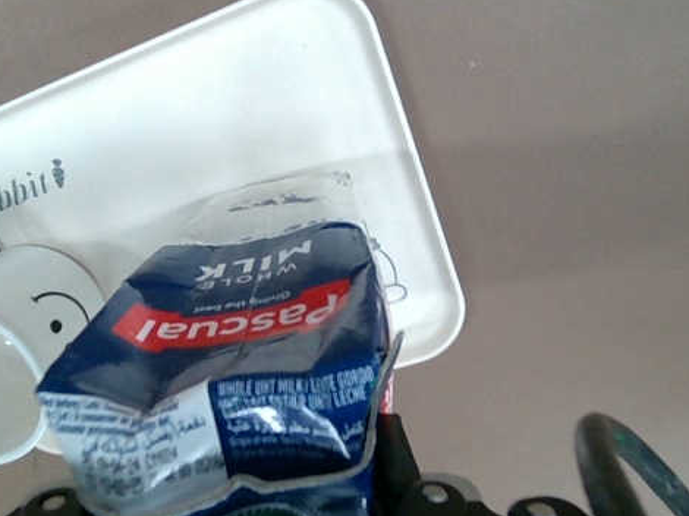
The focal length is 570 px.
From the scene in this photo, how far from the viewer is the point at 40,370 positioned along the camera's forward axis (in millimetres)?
260

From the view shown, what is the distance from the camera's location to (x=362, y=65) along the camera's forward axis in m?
0.281

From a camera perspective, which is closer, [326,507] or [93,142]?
[326,507]

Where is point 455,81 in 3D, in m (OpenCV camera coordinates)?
(0.056, -0.091, 0.291)

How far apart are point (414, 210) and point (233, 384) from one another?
0.736ft

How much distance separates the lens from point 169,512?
10.0 cm

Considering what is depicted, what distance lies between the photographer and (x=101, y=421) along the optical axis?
9.7 cm

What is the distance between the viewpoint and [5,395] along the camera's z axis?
303 millimetres

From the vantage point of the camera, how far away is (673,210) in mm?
318

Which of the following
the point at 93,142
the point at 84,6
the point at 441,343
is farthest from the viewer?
the point at 441,343

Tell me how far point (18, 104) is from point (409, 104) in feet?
0.695

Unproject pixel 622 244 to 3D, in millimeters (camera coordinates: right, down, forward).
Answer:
(153, -8, 326)

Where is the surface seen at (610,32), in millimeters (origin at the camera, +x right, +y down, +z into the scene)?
(130, -111, 282)

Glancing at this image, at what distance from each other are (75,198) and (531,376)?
291 mm

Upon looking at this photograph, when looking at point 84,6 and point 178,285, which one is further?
point 84,6

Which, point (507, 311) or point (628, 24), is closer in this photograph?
point (628, 24)

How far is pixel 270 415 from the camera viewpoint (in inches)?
3.98

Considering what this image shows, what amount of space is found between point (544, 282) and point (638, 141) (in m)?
0.090

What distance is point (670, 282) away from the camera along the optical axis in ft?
1.098

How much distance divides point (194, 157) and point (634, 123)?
231 mm

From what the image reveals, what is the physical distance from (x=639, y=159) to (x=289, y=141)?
0.184m

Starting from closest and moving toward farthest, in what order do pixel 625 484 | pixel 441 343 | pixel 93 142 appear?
pixel 625 484, pixel 93 142, pixel 441 343

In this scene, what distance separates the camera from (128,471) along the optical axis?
0.100 m
